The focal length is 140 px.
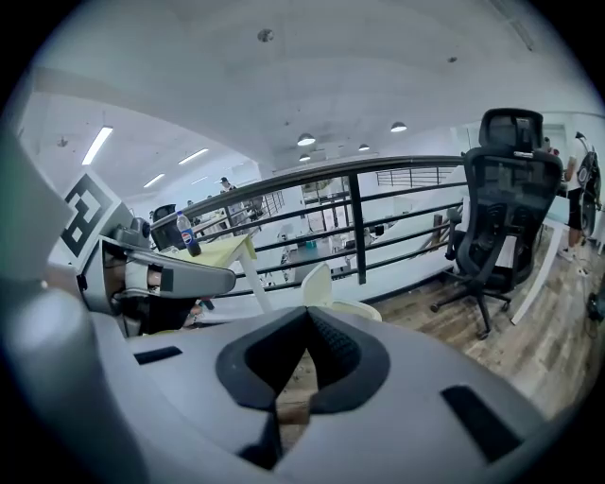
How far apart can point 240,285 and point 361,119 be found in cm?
602.6

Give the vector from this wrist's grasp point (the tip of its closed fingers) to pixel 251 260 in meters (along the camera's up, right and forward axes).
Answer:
(-0.081, -0.313, 0.708)

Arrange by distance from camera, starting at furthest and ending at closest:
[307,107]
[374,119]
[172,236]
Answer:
[374,119], [307,107], [172,236]

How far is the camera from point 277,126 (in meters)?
3.737

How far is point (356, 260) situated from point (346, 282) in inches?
10.30

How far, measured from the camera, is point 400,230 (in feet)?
7.741

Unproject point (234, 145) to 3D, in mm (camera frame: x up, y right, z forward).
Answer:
(2251, -1710, 2884)

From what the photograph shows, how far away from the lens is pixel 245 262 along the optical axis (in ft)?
2.551

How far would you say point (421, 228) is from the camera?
92.65 inches

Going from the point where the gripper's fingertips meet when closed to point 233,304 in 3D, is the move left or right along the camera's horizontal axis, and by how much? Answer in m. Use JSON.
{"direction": "left", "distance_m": 0.666}

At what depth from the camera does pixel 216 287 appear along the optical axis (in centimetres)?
12.8

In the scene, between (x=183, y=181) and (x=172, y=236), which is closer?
(x=172, y=236)

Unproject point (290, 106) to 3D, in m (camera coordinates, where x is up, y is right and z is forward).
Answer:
(3.635, -0.411, 3.089)

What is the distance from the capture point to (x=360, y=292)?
1028 mm

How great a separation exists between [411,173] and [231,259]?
6275 millimetres

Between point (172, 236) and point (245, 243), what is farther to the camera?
point (172, 236)

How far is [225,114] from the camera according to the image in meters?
2.096

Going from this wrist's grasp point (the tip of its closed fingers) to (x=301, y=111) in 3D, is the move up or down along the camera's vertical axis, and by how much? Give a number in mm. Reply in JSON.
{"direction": "up", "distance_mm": 3787}

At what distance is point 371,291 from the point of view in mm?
1005

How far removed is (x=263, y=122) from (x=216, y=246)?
14.594ft

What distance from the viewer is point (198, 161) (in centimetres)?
414.6

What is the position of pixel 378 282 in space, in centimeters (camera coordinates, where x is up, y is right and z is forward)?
(-36.6, 60.3, 107.5)

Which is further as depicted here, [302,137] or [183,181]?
[183,181]

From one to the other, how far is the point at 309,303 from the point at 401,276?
37.35 inches

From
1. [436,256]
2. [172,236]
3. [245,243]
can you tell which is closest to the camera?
[245,243]

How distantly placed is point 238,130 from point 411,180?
584.0 cm

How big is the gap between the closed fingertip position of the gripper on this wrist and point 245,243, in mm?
727
